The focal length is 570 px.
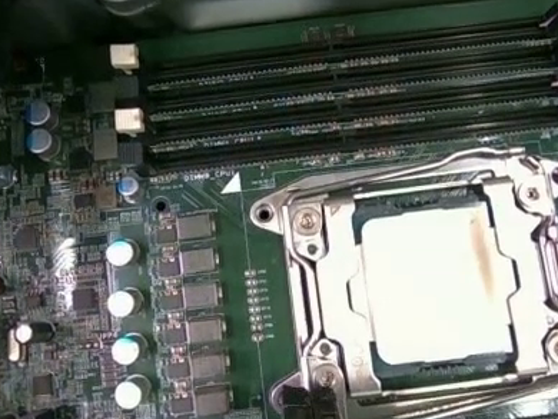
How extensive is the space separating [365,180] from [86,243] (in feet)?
0.293

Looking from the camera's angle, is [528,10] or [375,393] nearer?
[375,393]

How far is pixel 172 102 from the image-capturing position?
17.9 cm

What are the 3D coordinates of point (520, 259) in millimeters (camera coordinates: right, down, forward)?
(72, 15, 168)

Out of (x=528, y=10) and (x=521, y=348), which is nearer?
(x=521, y=348)

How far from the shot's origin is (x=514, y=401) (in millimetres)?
168

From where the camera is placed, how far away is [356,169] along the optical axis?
17.8 centimetres

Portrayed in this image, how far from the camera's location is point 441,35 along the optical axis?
183mm

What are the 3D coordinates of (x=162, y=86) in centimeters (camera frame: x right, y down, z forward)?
(-3.8, -4.0, 18.1)

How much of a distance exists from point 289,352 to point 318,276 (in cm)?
2.5

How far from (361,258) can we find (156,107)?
79 mm

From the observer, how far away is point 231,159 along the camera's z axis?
0.587 ft

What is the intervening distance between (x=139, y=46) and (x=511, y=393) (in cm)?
15.9

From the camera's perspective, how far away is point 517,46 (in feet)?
0.596

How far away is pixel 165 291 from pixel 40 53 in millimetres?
90

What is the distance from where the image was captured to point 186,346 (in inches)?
6.75

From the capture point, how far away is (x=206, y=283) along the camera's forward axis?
169 millimetres

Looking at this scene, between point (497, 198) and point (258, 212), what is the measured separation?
0.239ft

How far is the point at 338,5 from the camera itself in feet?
0.602

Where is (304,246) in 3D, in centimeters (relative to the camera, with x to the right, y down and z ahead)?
(0.8, 1.1, 17.3)
